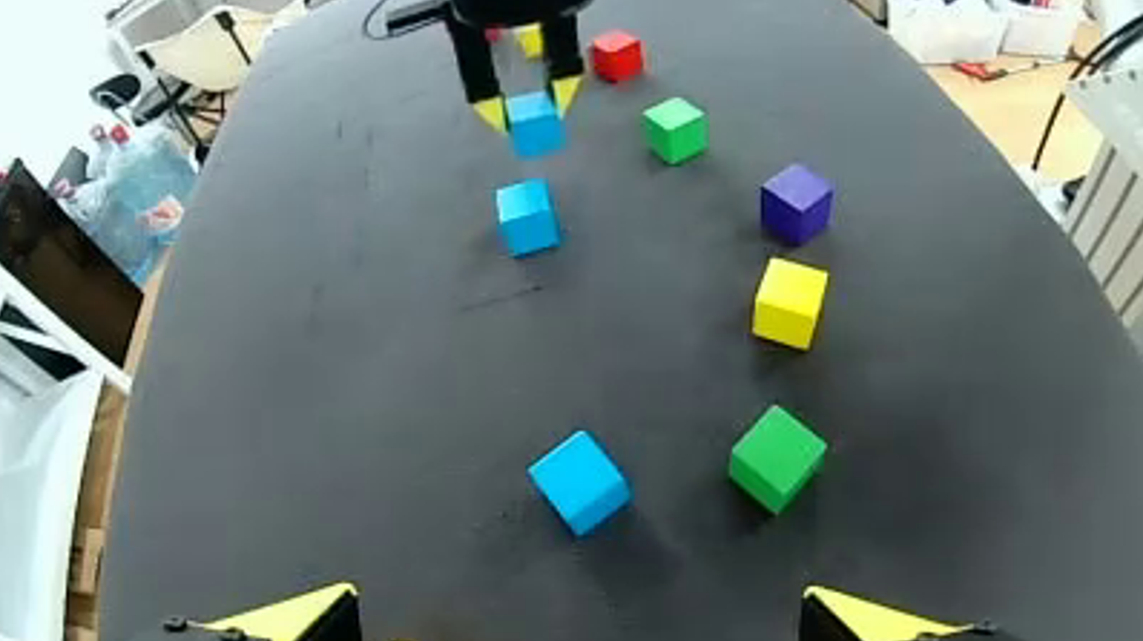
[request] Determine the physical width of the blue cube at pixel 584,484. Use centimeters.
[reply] 3.1
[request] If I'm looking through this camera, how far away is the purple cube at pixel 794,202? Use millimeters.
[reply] 308
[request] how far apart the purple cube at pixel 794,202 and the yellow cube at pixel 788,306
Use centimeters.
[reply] 7.1
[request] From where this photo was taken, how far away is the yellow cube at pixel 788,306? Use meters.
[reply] 0.277
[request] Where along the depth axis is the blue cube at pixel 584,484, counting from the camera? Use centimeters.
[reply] 25.4
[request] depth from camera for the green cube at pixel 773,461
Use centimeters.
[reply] 24.2
